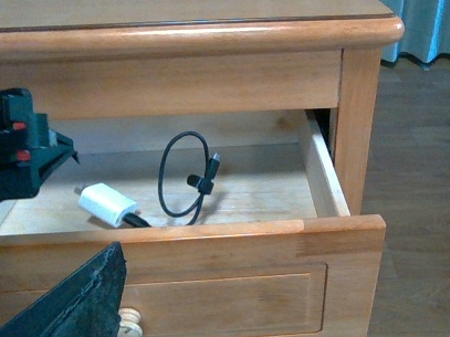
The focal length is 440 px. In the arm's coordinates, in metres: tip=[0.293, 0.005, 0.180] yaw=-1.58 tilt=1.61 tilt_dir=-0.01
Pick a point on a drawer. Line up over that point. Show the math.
Drawer: at (273, 276)
Where the gripper would land: below the image
Offset right in the image ~ -0.006 m
Offset up in the image ~ 0.159 m
Image right, in the arm's axes = (cos(yaw), sin(yaw)) = (cos(-1.58), sin(-1.58)) = (-0.009, -1.000)
Image up, in the arm's axes = (-sin(yaw), cos(yaw)) = (1.000, -0.009)
Move = offset right * image right + offset up * image up = -0.006 * (-0.009, -1.000) + 0.159 * (1.000, -0.009) = (0.159, 0.005) m
New position = tip + move = (0.293, 0.005) + (0.159, 0.005) = (0.452, 0.010) m
Distance to move = sqrt(0.159**2 + 0.005**2) = 0.159 m
Already lined up (within 0.02 m)? 0.159 >= 0.02, so no
